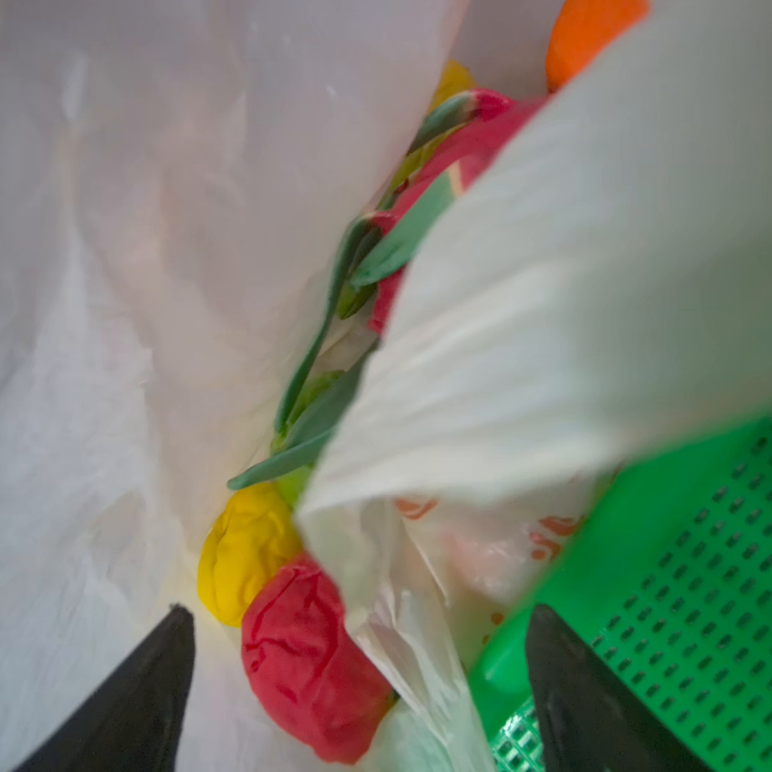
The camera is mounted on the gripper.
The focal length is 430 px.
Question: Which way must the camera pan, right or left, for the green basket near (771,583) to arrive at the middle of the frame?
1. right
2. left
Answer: 1. right

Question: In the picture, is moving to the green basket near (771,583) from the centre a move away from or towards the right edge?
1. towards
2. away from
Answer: 1. towards

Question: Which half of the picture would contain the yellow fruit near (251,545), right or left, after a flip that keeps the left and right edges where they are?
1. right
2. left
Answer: 2. left

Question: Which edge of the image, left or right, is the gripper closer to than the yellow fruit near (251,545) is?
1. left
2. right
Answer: 2. right

